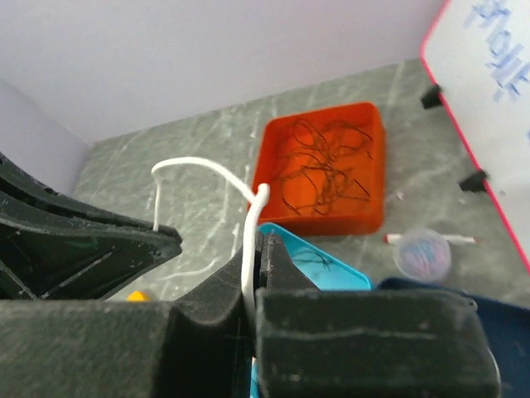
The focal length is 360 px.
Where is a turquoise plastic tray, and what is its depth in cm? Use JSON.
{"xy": [330, 274], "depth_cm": 48.2}
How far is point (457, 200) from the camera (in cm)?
45.5
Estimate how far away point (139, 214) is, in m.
0.72
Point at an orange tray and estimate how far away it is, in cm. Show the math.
Position in the image: (320, 165)
Endpoints: (256, 168), (384, 168)
Size in the image = 384 − 256 = 128 px
Physical size ≈ 19.3 cm
Distance = focal length × physical size / size in the image = 360 × 19.3 / 128 = 54.3 cm
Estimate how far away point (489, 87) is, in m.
0.42
